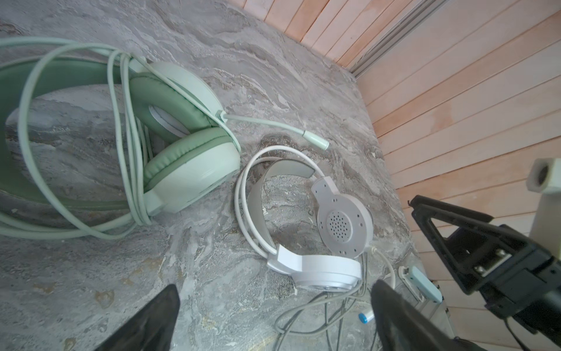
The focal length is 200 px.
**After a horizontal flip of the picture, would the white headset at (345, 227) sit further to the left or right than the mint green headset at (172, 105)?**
Left

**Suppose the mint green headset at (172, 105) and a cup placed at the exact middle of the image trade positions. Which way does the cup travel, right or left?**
Left

